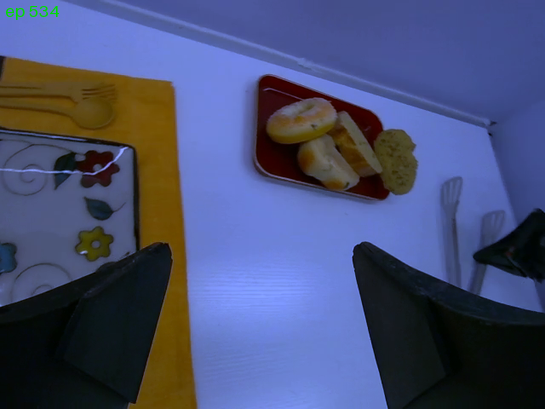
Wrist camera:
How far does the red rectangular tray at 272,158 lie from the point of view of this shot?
about 0.45 m
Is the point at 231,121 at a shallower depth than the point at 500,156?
yes
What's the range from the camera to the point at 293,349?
about 0.40 m
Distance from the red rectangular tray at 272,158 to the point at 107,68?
about 0.23 m
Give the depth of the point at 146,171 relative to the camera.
about 0.37 m
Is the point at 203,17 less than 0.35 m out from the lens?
no
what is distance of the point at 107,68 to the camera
about 0.40 m
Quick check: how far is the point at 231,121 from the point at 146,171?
about 0.14 m
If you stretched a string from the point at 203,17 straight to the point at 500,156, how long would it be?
about 0.72 m
